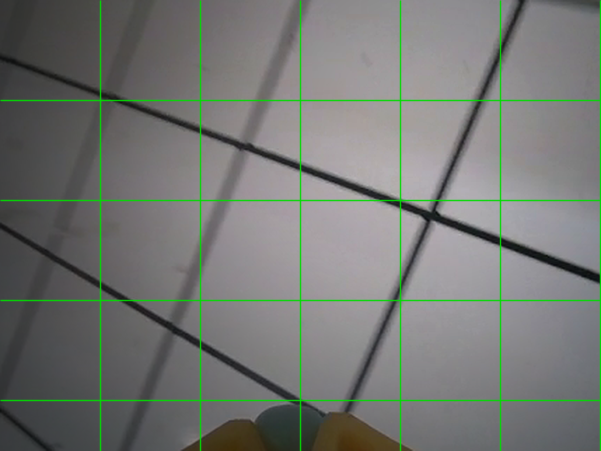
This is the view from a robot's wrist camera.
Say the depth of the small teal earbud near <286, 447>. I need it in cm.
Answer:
7.9 centimeters
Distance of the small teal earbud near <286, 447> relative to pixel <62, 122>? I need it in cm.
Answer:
30.8 centimeters
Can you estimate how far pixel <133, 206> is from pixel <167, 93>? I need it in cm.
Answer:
6.5 centimeters
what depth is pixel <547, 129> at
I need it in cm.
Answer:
22.4 centimeters
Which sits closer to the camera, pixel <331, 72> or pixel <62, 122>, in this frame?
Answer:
pixel <331, 72>
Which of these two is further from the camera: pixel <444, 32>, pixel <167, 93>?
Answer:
pixel <167, 93>
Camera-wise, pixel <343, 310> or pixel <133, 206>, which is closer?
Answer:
pixel <343, 310>
